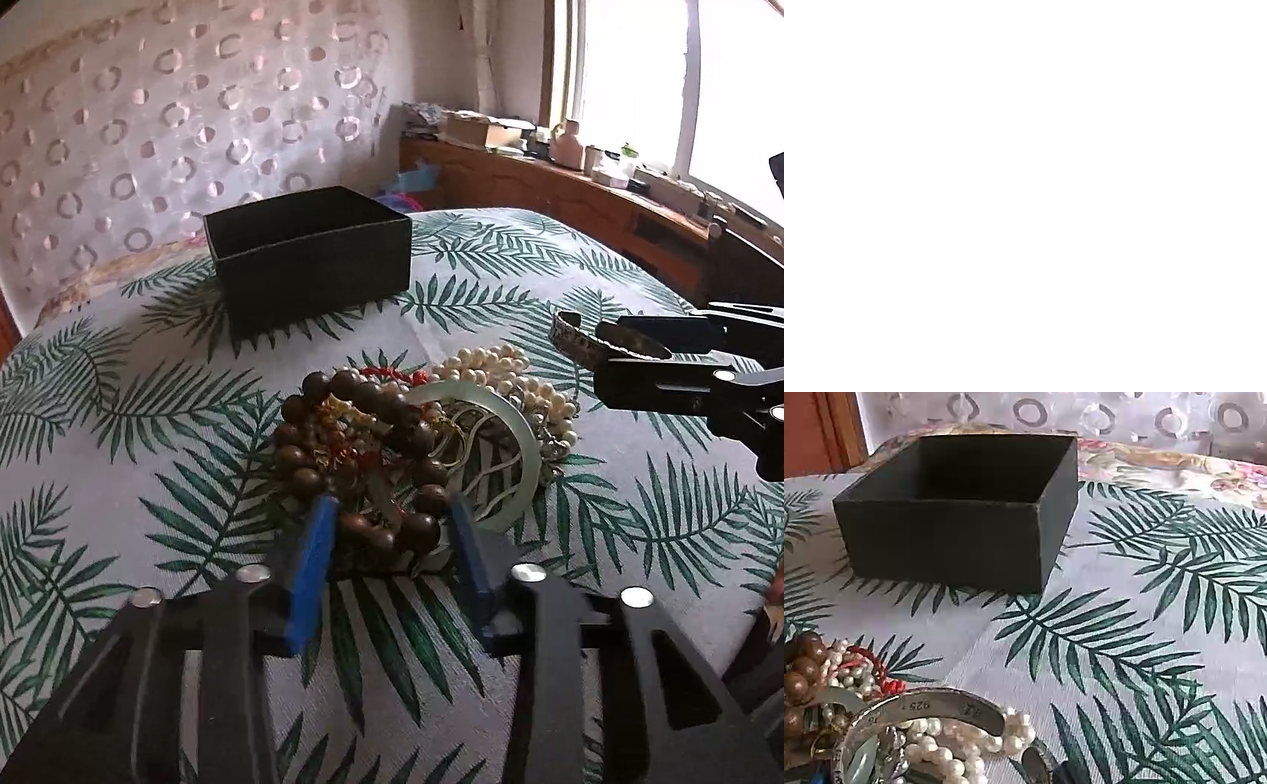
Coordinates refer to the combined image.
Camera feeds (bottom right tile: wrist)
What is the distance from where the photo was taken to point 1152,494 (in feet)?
1.219

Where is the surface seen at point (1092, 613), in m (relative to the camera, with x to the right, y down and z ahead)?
(0.037, 0.013, 0.247)

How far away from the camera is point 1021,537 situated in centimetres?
23.9

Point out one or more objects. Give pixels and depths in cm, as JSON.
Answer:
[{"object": "table", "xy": [1206, 714], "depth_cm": 18.7}, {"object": "black open box", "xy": [961, 521], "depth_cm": 24.2}]

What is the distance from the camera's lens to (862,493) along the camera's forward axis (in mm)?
283

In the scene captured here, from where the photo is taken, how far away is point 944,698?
0.455 feet

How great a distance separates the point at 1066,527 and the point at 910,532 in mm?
109

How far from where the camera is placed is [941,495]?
0.364 metres

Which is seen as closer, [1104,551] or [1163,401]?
[1104,551]

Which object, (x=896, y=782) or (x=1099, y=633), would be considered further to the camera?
(x=1099, y=633)

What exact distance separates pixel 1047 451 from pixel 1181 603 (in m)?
0.151

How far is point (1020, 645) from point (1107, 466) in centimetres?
111.2

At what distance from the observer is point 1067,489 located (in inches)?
12.09

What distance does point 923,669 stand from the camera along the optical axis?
21.6 cm

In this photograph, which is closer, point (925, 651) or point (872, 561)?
point (925, 651)

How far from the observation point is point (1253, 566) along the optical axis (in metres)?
0.282

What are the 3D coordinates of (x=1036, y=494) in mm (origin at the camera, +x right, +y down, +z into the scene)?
(10, -71, 345)

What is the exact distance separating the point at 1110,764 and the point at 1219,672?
0.077 meters
